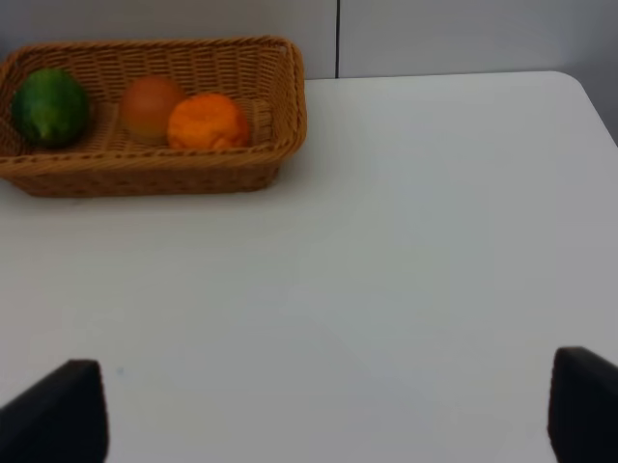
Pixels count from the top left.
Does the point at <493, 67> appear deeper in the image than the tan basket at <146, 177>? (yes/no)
Yes
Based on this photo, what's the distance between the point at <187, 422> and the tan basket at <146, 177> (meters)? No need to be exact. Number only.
0.22
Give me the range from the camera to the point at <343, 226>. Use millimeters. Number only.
514
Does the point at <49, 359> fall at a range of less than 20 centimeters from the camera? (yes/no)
No
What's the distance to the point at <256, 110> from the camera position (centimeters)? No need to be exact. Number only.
62
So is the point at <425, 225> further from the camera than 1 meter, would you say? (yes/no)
No
